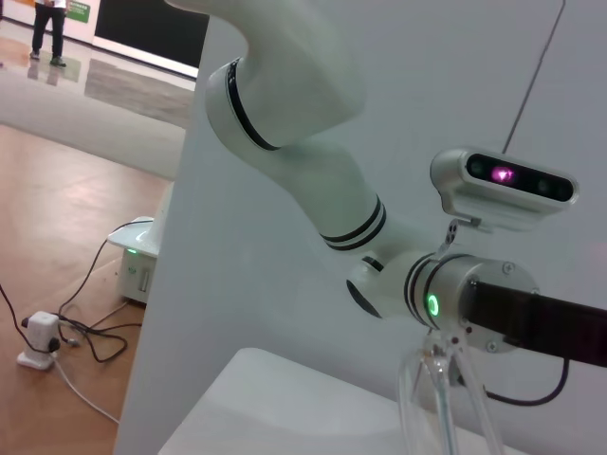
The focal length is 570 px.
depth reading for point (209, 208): 0.77 metres
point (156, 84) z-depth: 6.16 metres
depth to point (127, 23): 5.96 metres
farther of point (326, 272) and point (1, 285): point (1, 285)
